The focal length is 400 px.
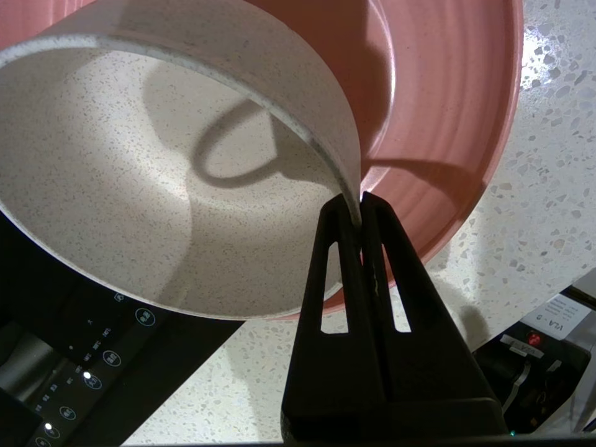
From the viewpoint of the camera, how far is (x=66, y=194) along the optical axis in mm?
158

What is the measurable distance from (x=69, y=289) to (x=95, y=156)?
0.124 m

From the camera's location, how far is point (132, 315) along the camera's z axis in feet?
0.801

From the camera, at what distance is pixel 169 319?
23.7 cm

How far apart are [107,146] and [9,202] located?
38 millimetres

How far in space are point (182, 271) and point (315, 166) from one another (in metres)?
0.073

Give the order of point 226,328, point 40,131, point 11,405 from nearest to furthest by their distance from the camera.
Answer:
point 40,131 → point 226,328 → point 11,405

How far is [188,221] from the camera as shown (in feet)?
0.598

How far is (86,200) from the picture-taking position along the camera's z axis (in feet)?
0.537

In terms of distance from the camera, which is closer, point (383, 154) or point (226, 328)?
point (383, 154)

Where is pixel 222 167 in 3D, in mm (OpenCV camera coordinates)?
(-32, -24, 176)

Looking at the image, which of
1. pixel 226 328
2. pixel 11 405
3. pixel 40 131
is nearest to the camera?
pixel 40 131

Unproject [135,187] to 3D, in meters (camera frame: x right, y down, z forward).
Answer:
(-0.068, -0.015, 0.173)

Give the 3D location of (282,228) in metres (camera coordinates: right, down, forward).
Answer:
(-0.007, 0.002, 0.174)

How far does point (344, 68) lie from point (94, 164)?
4.10 inches

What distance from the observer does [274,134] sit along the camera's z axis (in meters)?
0.161

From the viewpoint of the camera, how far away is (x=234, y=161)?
0.568 ft

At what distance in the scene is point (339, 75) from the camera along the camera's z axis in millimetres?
158

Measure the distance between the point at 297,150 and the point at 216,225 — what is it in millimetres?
51

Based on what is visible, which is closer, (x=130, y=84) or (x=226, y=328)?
(x=130, y=84)

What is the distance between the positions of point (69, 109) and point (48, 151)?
17mm

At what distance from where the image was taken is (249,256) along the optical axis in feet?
0.582
